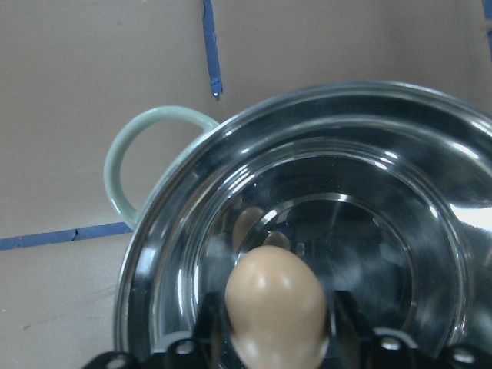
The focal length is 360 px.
the move, not forward, that aims the claw at the egg seen at (275, 300)? Use a full sentence. Before approaching the egg seen at (275, 300), the arm must first move 0.0 centimeters to the left and 0.7 centimeters up.
